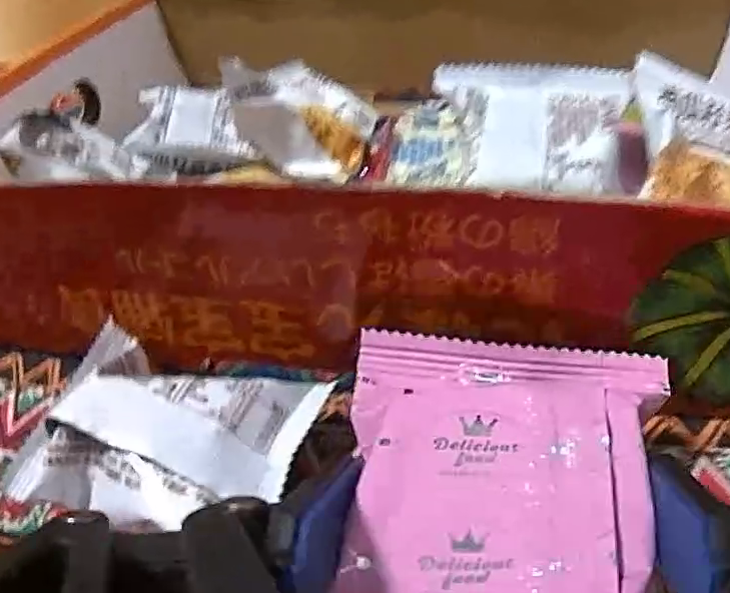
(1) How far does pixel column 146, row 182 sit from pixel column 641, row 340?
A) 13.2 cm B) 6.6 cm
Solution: A
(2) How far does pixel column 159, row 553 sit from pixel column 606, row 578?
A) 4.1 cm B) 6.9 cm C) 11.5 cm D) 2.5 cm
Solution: B
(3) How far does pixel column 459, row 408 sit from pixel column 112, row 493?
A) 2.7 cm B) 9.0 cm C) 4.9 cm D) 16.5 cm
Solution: B
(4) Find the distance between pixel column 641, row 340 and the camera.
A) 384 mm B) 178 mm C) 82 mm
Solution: B
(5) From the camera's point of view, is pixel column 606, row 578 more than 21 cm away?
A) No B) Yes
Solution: A
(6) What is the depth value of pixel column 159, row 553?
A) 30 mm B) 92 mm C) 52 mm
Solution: B
